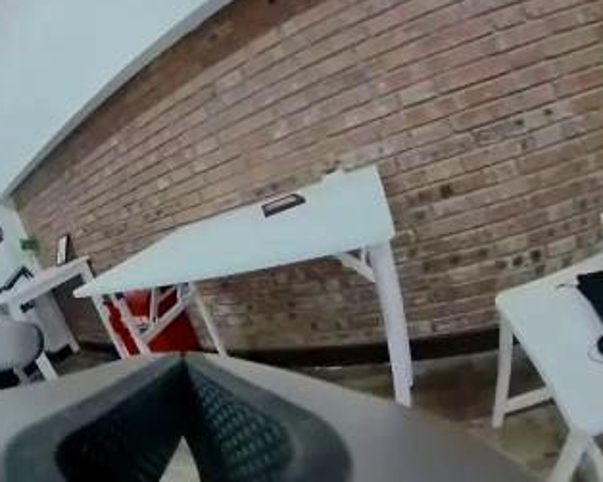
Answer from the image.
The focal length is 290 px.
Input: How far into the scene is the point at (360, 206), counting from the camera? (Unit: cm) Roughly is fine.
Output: The camera is 54 centimeters from the point at (360, 206).
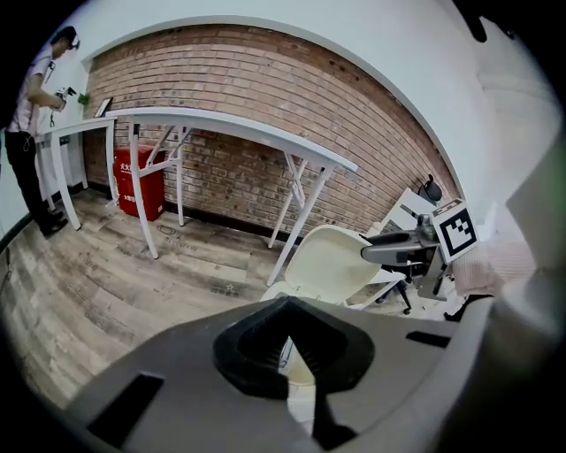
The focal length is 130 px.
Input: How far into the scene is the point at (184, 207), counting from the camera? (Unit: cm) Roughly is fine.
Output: The camera is 92 centimeters from the point at (184, 207).
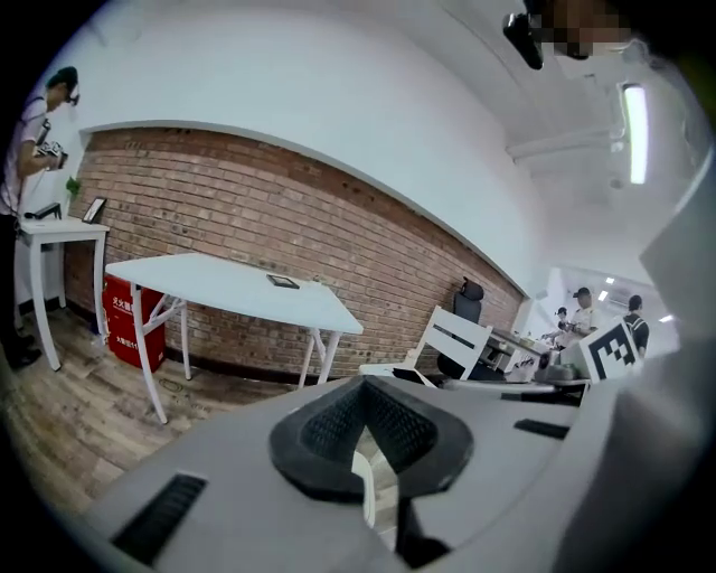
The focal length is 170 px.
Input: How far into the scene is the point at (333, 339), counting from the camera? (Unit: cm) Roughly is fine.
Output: The camera is 58 centimeters from the point at (333, 339).
